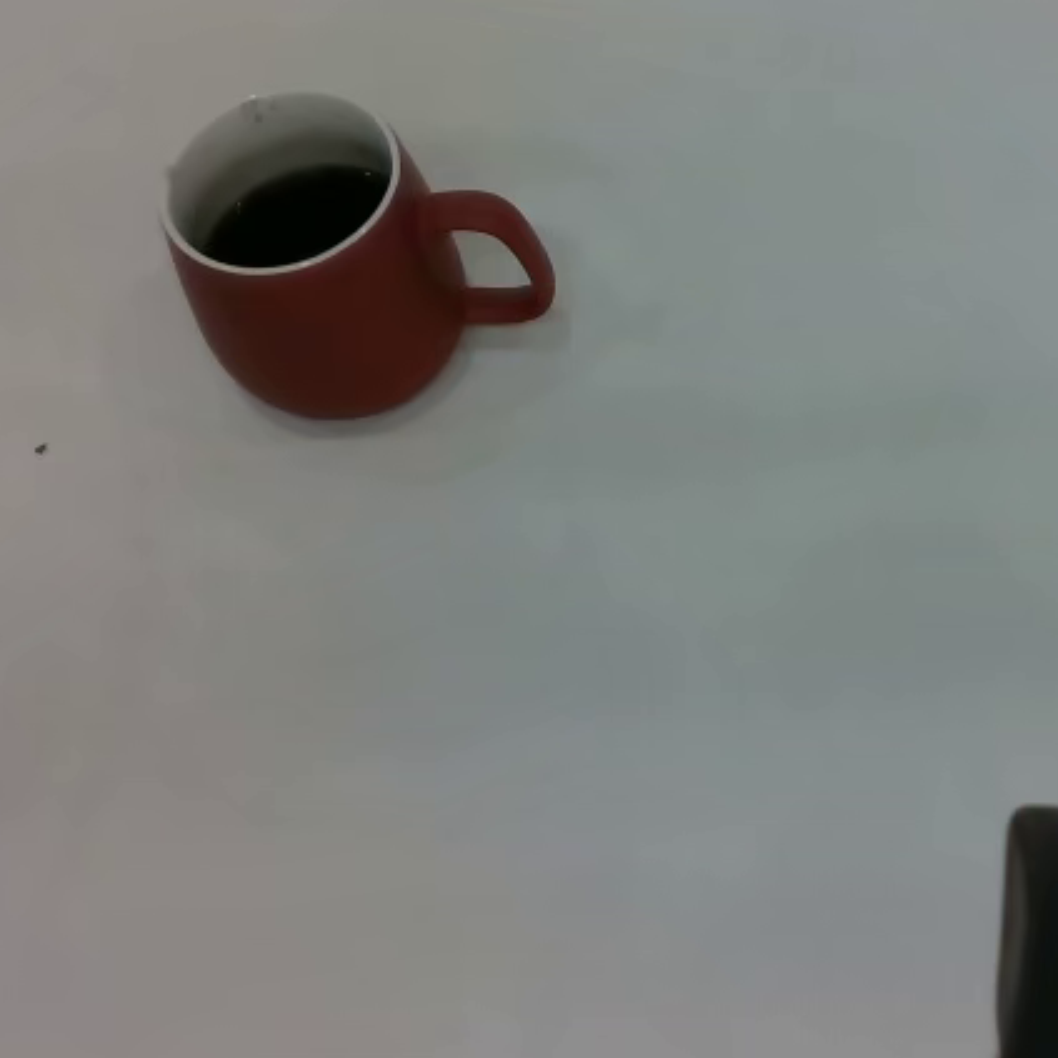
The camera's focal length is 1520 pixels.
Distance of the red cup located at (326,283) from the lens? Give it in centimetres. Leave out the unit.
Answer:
49.8
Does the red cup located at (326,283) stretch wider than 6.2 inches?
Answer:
no
